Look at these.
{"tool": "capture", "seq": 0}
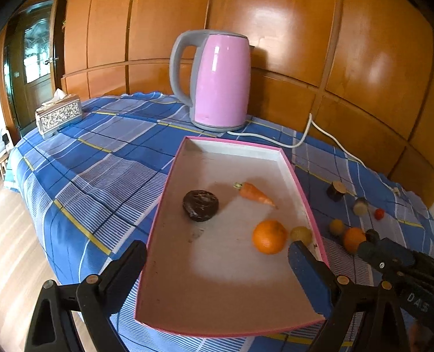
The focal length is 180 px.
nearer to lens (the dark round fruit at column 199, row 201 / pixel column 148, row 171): The dark round fruit at column 199, row 201.
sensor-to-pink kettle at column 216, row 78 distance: 34.1 centimetres.
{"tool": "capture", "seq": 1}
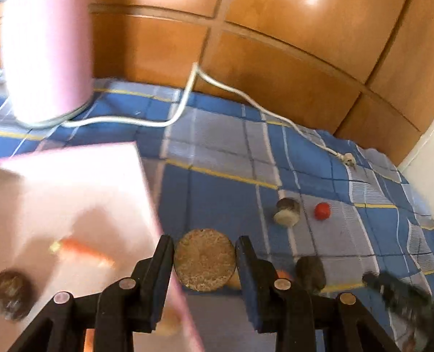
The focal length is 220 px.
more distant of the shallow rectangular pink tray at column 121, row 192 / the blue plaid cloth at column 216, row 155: The blue plaid cloth.
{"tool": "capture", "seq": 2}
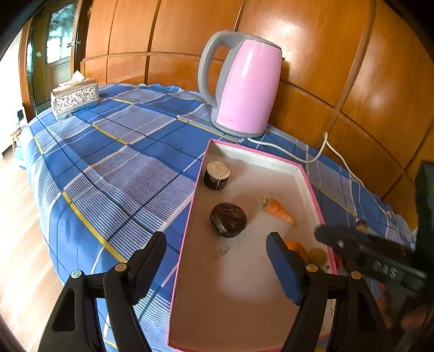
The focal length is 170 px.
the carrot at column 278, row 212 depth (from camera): 22.1 centimetres.
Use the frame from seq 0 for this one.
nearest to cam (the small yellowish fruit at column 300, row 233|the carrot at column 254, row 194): The small yellowish fruit.
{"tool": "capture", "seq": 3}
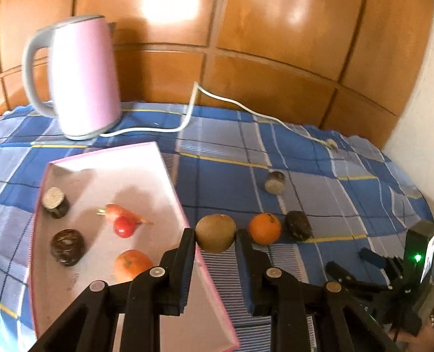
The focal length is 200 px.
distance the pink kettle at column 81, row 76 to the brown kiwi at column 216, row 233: 34.4 centimetres.
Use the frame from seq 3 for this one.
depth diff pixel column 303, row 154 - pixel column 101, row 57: 15.5 centimetres.
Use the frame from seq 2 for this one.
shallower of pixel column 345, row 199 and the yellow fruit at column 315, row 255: The yellow fruit at column 315, row 255.
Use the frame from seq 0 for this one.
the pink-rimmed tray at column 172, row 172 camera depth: 24.2 centimetres.
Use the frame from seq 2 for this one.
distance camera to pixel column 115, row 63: 58.9 centimetres.
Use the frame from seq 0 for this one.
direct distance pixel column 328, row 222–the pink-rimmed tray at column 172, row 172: 25.5 centimetres.
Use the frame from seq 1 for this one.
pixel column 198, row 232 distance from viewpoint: 12.1 centimetres.
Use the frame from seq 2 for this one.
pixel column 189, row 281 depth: 14.7 centimetres.
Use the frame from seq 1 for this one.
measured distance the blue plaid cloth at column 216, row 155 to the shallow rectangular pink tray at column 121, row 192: 14.9 centimetres.
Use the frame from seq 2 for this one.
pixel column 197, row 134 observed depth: 34.8 centimetres.
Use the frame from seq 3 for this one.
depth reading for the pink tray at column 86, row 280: 15.7 centimetres.
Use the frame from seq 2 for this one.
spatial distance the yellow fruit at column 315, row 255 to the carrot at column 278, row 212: 8.2 centimetres.
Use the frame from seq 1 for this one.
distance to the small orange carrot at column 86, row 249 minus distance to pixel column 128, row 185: -7.4 centimetres.
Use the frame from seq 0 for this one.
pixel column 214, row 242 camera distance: 19.2 centimetres.
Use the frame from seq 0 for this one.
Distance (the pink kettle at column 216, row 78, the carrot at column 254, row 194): 26.0 centimetres.
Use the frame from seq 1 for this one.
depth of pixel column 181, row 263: 11.0 centimetres.
